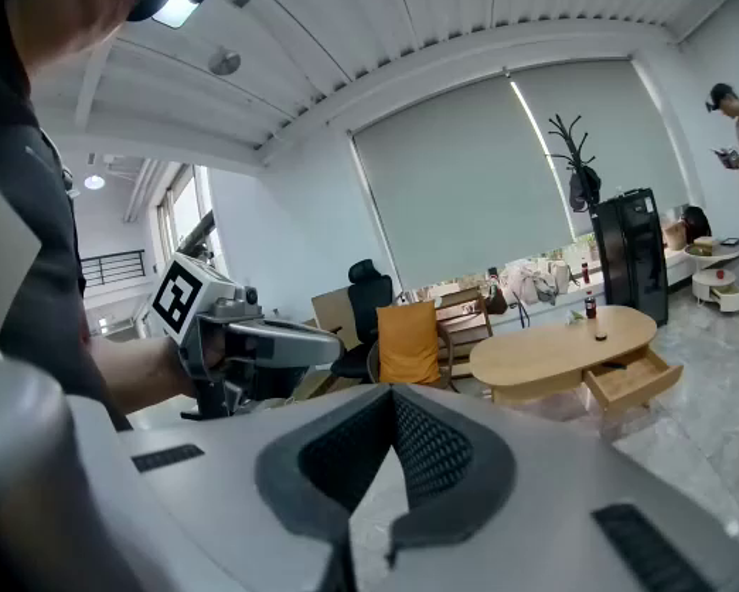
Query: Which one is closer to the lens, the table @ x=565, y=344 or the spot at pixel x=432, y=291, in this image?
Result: Looks like the table @ x=565, y=344.
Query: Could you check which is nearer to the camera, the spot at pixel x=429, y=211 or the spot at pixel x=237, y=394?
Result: The spot at pixel x=237, y=394, it seems.
